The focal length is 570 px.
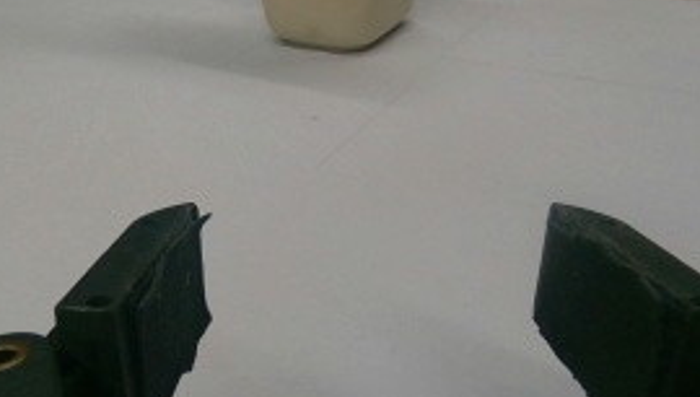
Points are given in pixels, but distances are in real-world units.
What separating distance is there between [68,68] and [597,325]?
0.369 m

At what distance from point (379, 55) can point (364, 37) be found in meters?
0.014

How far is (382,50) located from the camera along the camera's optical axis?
350 millimetres

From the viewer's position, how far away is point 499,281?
185mm

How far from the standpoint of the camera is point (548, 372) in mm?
156

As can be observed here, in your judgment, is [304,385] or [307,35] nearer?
[304,385]

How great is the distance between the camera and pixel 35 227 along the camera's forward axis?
224 millimetres

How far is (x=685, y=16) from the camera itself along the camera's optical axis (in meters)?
0.364

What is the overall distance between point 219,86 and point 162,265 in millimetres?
258

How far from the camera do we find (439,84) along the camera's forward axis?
30.7cm

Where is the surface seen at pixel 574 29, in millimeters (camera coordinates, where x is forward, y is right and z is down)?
(359, 138, -104)

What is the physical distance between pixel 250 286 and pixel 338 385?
51 millimetres

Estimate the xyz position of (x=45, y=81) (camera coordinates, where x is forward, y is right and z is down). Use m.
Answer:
(0.346, -0.190, -0.073)

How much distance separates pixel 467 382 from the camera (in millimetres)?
155

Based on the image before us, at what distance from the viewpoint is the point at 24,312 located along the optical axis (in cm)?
18.4

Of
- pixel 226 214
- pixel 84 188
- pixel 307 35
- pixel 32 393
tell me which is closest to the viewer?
pixel 32 393

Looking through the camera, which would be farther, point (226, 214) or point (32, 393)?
point (226, 214)

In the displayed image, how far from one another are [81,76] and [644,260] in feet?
1.157

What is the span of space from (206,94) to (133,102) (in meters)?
0.041

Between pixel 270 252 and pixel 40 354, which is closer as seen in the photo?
pixel 40 354

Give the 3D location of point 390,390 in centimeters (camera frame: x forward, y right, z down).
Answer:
(15.3, 1.1, 5.3)

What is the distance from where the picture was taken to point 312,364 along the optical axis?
0.530 ft

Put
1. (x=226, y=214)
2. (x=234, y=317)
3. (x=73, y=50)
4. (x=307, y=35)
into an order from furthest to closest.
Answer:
(x=73, y=50) → (x=307, y=35) → (x=226, y=214) → (x=234, y=317)
